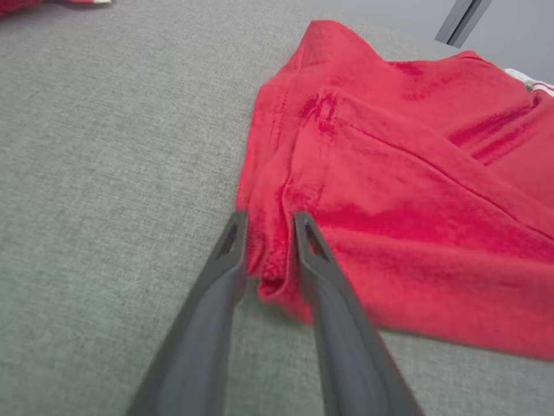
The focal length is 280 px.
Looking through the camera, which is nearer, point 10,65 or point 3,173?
point 3,173

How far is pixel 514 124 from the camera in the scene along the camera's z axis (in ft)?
0.600

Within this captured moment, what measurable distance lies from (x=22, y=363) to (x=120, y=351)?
3.3 centimetres

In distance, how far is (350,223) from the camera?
0.120 m

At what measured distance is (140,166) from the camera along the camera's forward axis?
0.134 metres

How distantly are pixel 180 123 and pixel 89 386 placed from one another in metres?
0.120

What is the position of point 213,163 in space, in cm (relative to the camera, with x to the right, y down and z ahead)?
(-3.1, -2.2, 14.0)

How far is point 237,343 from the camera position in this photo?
0.106 m

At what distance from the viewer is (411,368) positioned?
0.110 m

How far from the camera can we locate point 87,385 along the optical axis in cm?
9.4

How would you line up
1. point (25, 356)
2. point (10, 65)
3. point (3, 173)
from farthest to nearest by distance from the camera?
point (10, 65) > point (3, 173) > point (25, 356)

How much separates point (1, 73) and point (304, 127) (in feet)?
0.574

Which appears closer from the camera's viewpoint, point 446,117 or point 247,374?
point 247,374

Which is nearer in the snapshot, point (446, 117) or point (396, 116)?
point (396, 116)

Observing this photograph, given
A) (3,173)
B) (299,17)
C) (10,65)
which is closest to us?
(3,173)

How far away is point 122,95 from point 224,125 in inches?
2.37

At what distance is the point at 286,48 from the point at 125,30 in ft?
0.388

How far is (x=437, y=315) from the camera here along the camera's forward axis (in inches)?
4.42

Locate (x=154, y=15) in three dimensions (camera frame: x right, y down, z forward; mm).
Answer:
(-98, -153, 217)

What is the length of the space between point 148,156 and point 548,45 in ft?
2.731

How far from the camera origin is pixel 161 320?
105 millimetres

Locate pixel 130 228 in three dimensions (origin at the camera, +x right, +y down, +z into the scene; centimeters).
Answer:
(-6.1, 0.9, 11.9)

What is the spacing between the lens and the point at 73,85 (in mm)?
154
